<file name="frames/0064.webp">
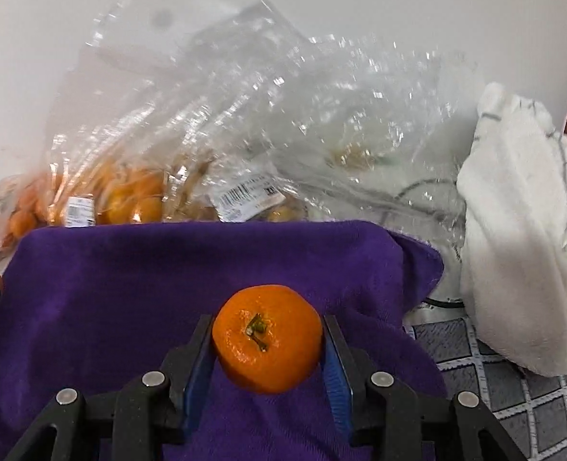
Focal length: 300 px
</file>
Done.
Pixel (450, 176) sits 243 mm from the camera.
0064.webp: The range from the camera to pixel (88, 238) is 212 mm.
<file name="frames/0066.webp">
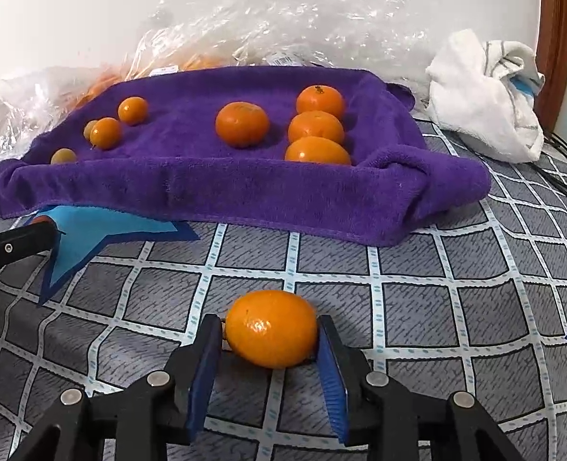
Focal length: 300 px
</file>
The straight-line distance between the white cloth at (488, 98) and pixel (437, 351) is 220 mm.
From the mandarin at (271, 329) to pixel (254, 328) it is 6 mm.
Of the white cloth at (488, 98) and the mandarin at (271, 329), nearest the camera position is the mandarin.
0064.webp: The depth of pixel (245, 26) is 227 mm.
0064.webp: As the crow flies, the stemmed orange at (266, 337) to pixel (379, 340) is 70 mm.
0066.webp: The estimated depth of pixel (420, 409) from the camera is 65 mm.
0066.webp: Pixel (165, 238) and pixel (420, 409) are 157 mm apart.
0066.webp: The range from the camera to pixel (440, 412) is 63 mm.
